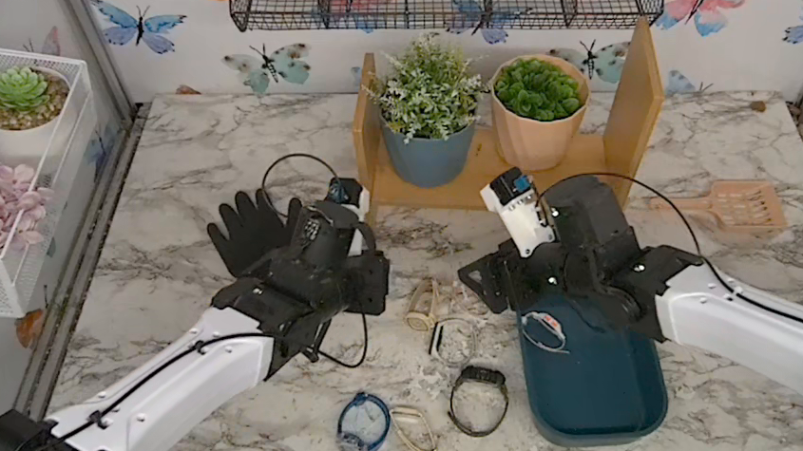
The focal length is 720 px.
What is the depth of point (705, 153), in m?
1.166
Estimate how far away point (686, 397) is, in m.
0.912
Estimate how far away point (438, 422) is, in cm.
89.0
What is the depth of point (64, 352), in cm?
95.4
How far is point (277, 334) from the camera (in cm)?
59.9
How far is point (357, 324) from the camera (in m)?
0.973
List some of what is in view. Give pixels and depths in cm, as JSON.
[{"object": "black digital watch", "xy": [483, 372], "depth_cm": 87.4}, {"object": "blue round watch", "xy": [364, 420], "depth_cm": 89.0}, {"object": "blue plant pot", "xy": [432, 162], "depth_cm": 104.4}, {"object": "gold bracelet", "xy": [404, 413], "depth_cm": 87.9}, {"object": "green moss plant", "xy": [535, 88], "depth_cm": 98.1}, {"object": "succulent in white pot", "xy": [17, 109], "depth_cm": 72.6}]
